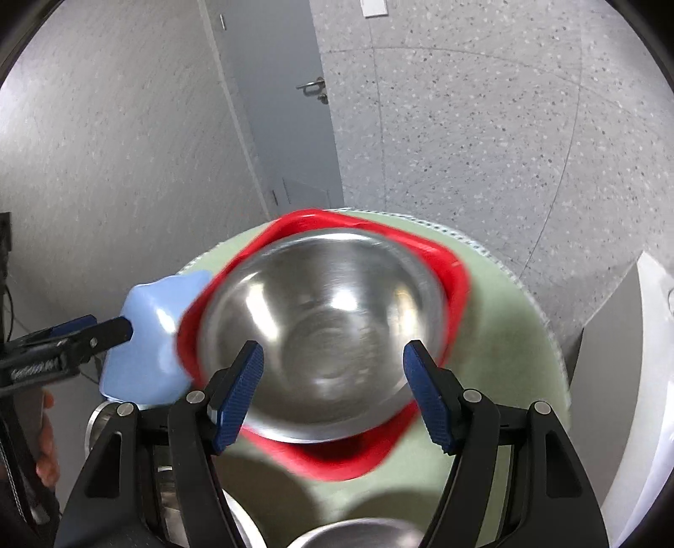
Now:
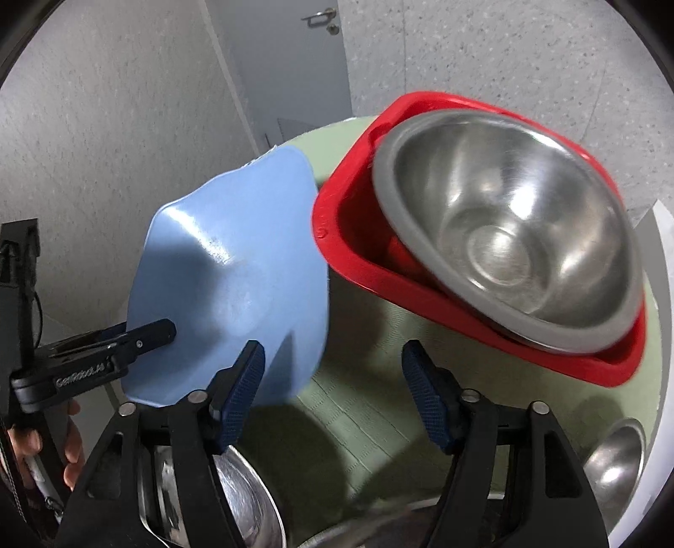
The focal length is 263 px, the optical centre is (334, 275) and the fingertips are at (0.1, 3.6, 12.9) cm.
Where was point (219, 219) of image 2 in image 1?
[168, 304]
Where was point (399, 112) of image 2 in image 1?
[261, 241]
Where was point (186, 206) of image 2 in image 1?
[149, 290]
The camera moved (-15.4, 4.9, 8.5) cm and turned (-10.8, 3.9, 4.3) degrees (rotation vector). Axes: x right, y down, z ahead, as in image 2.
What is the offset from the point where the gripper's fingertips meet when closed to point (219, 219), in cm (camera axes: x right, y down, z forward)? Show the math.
Match in image 1: (168, 304)
Lens distortion: too large to triangulate
Depth by eye ≈ 19.7 cm
Right of the camera ≈ -9.4 cm
Down from the camera ≈ -4.6 cm
Offset = (right, down, depth) - fingertips = (-9.4, -4.6, 19.7) - (0.1, 3.6, 12.9) = (-9.5, -8.2, 6.8) cm
Is that point where the fingertips would close? no
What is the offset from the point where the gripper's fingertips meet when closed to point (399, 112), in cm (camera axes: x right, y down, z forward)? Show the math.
Match in image 1: (261, 241)
Lens distortion: too large to triangulate
Depth by eye ≈ 16.9 cm
Right of the camera ≈ 5.0 cm
Down from the camera ≈ -12.6 cm
Offset = (right, down, depth) - fingertips = (5.0, -12.6, 16.9) - (0.1, 3.6, 12.9) = (4.9, -16.2, 4.0) cm
Is that point where the fingertips would close? no
